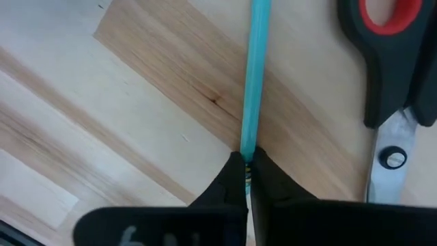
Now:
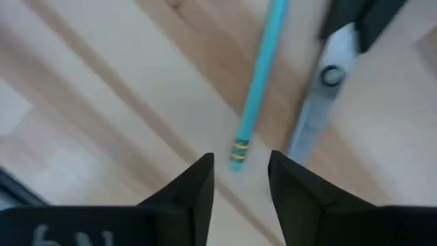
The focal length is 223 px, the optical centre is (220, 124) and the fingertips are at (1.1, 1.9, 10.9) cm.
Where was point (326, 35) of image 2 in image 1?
[376, 125]
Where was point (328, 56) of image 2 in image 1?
[382, 140]
